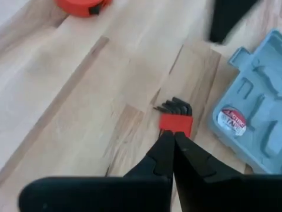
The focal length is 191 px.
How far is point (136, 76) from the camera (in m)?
0.22
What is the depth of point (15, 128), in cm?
16.9
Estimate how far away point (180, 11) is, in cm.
27.8
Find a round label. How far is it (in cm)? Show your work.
Pixel: (230, 119)
Edges: (220, 112), (246, 129)
Span in pixels = √((246 - 220)² + (129 - 112)²) = 31 px
Real span ≈ 3.5 cm
Distance = focal length × real span / span in pixels = 191 × 3.5 / 31 = 21.6 cm
